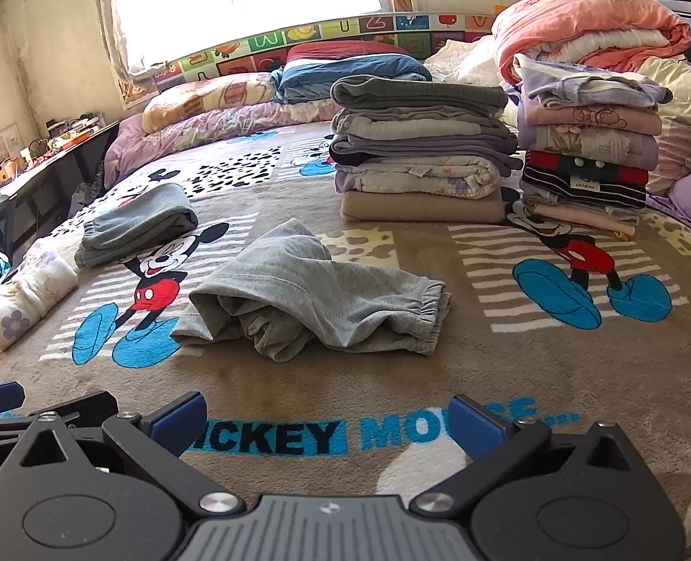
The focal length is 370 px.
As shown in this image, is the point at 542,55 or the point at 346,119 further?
the point at 542,55

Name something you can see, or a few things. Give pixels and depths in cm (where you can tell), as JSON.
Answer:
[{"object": "dark desk", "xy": [25, 193]}, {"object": "Mickey Mouse blanket", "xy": [529, 351], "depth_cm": 31.1}]

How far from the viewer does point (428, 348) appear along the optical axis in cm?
32.4

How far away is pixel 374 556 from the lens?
4.2cm

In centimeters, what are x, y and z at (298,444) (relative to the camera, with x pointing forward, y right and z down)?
(27.4, -3.7, 13.2)

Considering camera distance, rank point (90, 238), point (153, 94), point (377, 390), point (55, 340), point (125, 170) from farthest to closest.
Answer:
1. point (153, 94)
2. point (125, 170)
3. point (90, 238)
4. point (55, 340)
5. point (377, 390)

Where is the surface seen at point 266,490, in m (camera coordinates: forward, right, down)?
(0.242, -0.059, 0.159)

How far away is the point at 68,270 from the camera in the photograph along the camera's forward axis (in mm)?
526

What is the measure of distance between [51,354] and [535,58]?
47.07 inches

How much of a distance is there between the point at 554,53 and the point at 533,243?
2.116 feet

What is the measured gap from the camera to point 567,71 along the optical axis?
1.297 feet

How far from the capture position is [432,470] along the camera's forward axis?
0.240 metres

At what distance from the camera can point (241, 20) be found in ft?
4.738

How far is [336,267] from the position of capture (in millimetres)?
390

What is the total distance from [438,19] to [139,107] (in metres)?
1.600

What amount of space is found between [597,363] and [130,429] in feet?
1.181

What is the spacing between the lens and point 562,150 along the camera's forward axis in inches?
16.30

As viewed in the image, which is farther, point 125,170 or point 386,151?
point 125,170
